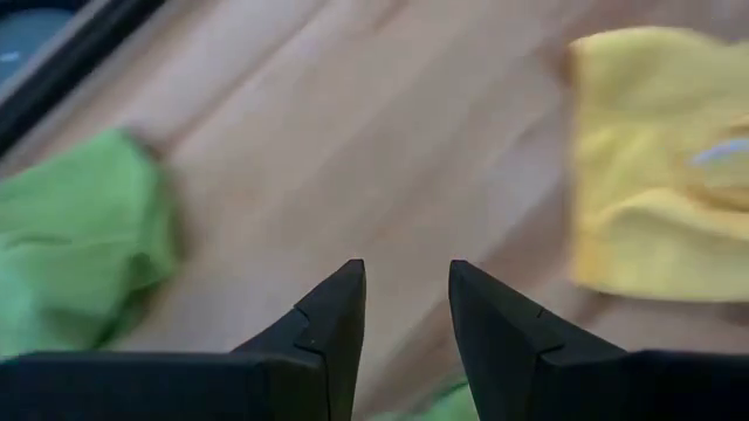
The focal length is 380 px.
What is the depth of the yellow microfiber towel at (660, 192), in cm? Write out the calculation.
Real size ≈ 18.7 cm
Opposite edges: (660, 28), (660, 298)
Size in the image = 298 - 28 = 270 px
Distance = focal length × real size / size in the image = 380 × 18.7 / 270 = 26.3 cm
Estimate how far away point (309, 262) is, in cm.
28.3
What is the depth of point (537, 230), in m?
0.28
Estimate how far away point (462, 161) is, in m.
0.28
